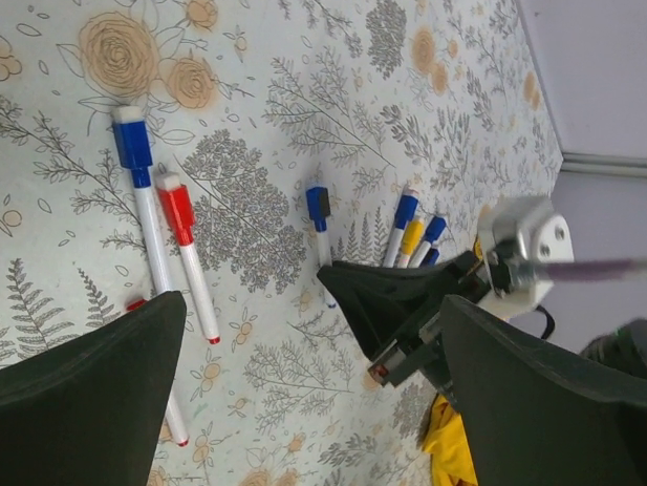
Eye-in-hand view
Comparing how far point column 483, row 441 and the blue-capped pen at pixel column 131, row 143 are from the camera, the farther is the blue-capped pen at pixel column 131, row 143.
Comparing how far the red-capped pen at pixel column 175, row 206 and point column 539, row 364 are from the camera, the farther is the red-capped pen at pixel column 175, row 206.
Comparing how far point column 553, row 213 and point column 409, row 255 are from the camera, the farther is point column 409, row 255.
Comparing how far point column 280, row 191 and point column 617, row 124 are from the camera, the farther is point column 617, row 124.
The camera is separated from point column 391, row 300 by 30.0 centimetres.
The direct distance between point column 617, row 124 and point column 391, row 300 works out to 65.6 centimetres.
